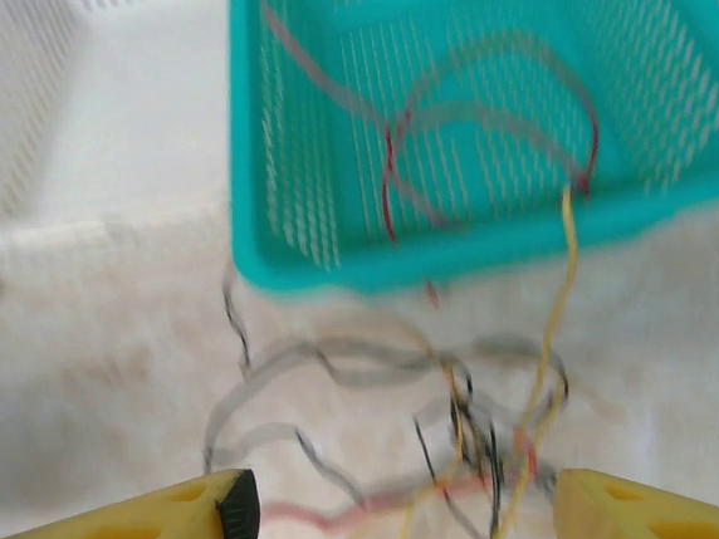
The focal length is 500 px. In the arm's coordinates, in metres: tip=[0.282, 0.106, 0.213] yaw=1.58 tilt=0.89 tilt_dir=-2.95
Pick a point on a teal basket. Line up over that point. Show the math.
Teal basket: at (697, 126)
Where the gripper would land: (481, 513)
Error right in the picture: about 0.130 m
Error up in the picture: about 0.183 m
Picture right, in the arm's axes = (cos(yaw), sin(yaw)) = (cos(1.58), sin(1.58)) = (-0.009, 1.000)
Picture up, in the arm's axes = (-sin(yaw), cos(yaw)) = (-1.000, -0.009)
Move = error right * picture right + error up * picture up = 0.130 * (-0.009, 1.000) + 0.183 * (-1.000, -0.009) = (-0.184, 0.128) m
Goal = tip + move = (0.282, 0.106) + (-0.184, 0.128) = (0.098, 0.234) m
Length of the move = sqrt((-0.184)^2 + 0.128^2) = 0.224 m
Already lined up (within 0.02 m)? 0.224 >= 0.02, so no
